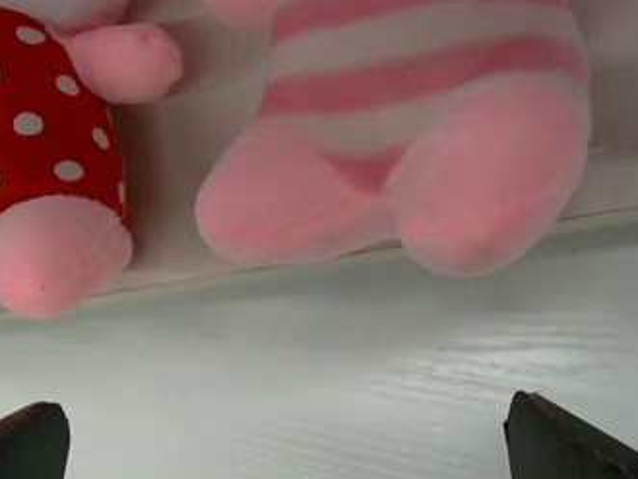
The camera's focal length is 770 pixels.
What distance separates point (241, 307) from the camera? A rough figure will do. 33 cm
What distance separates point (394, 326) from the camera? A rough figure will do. 29 cm
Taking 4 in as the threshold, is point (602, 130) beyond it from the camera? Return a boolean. true
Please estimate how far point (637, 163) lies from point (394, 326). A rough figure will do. 12 cm
